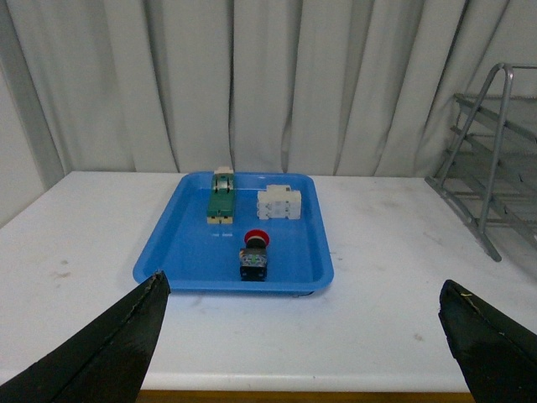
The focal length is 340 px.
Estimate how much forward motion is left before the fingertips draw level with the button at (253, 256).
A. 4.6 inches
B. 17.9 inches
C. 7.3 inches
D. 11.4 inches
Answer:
D. 11.4 inches
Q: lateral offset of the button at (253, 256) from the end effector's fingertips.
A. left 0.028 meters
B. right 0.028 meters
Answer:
A. left 0.028 meters
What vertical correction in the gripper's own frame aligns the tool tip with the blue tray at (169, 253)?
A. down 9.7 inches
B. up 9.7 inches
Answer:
A. down 9.7 inches
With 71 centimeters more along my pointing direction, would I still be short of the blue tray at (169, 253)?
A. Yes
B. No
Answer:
B. No
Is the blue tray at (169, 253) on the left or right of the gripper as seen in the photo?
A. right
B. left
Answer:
B. left
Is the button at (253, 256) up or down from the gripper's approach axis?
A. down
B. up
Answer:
A. down
